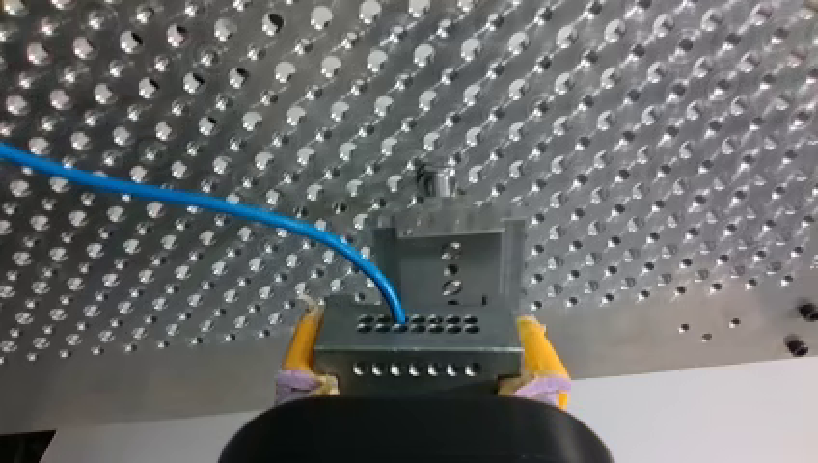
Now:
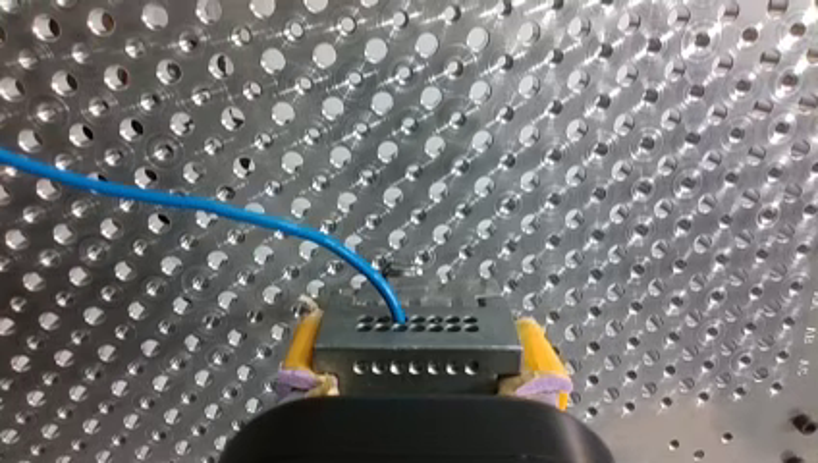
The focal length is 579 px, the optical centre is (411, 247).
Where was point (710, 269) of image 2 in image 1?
[736, 169]
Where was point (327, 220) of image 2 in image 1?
[365, 123]
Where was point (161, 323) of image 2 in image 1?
[216, 217]
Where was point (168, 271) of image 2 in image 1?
[220, 169]
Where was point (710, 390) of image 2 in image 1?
[724, 281]
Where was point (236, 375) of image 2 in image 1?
[285, 262]
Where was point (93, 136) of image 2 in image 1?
[142, 42]
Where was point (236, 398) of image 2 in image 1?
[286, 282]
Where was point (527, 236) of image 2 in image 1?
[558, 138]
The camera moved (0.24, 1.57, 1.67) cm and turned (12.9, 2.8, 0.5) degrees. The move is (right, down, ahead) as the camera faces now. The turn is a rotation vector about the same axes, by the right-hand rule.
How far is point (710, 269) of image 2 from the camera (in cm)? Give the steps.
Same point in image 1: (736, 169)
Lens distortion: small
Without the rotation = (736, 169) rotated by (-12.9, -2.8, -0.5) degrees = (698, 298)
Disparity in y = 298 - 269 = 29 px
Pixels from centre = 298 - 247 = 51 px
Depth = (focal length * move down - pixels from centre * move ahead) / disparity = (579 * 1.57 - 51 * 1.67) / 29 = (909.03 - 85.17) / 29 = 823.86 / 29 = 28.4 cm
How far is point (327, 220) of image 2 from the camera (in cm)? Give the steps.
Same point in image 1: (365, 123)
Lens distortion: small
Without the rotation = (365, 123) rotated by (-12.9, -2.8, -0.5) degrees = (337, 255)
Disparity in y = 255 - 220 = 35 px
Pixels from centre = 255 - 247 = 8 px
Depth = (focal length * move down - pixels from centre * move ahead) / disparity = (579 * 1.57 - 8 * 1.67) / 35 = (909.03 - 13.36) / 35 = 895.67 / 35 = 25.6 cm
